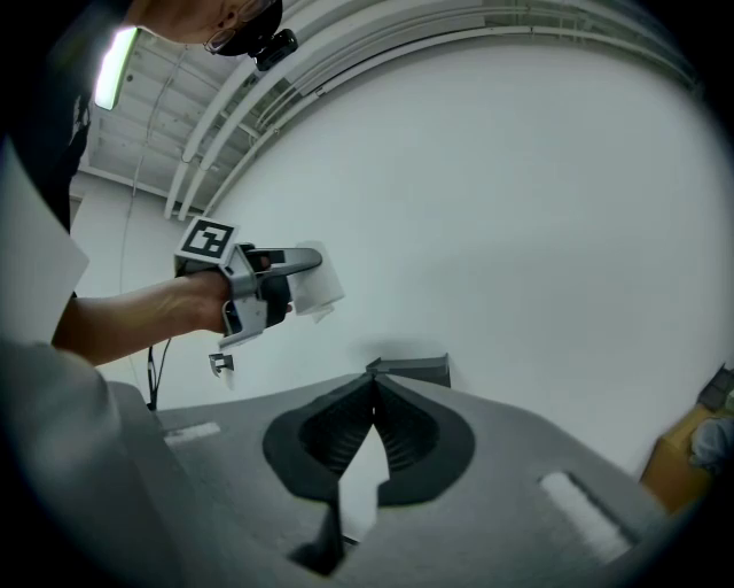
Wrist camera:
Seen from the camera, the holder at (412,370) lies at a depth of 12.6 in.
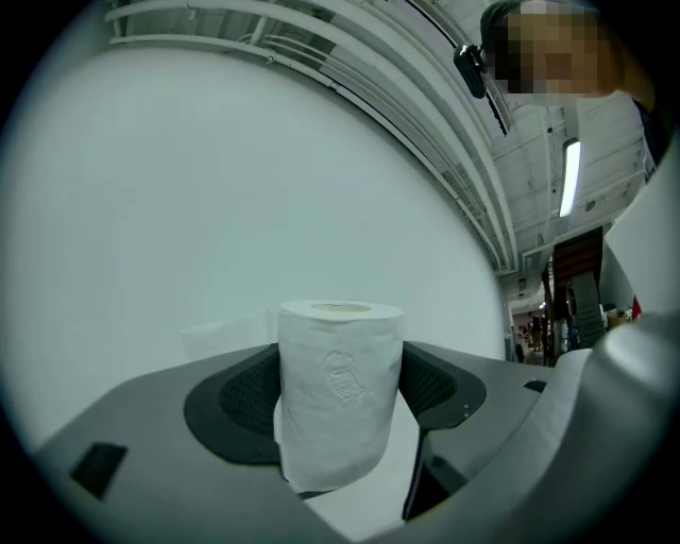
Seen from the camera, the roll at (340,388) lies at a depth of 2.4 in.
